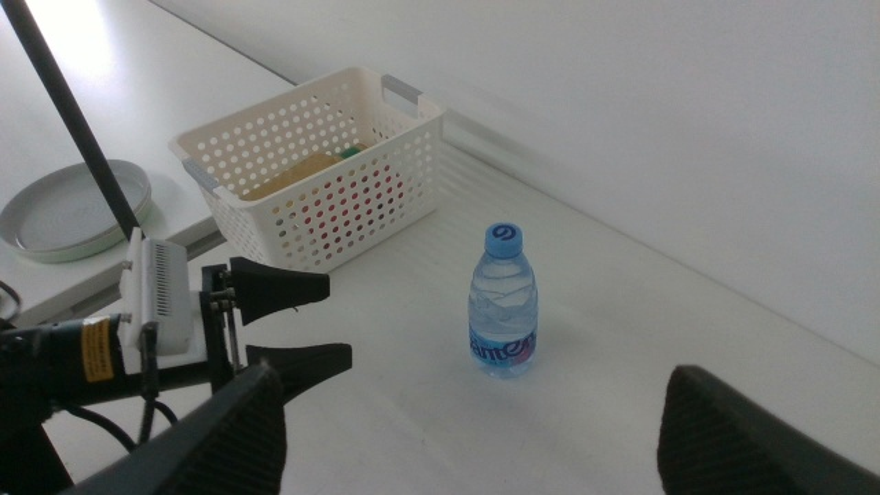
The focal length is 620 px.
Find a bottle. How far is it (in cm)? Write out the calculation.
Pixel: (502, 301)
Edge pixels: (469, 300), (536, 300)
Size in the image = 536 - 469 = 67 px
Physical size ≈ 5.9 cm
Depth = focal length · physical size / size in the image = 620 · 5.9 / 67 = 54.6 cm
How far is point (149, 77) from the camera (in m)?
1.103
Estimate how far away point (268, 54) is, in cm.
119.5
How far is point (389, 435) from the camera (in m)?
0.567
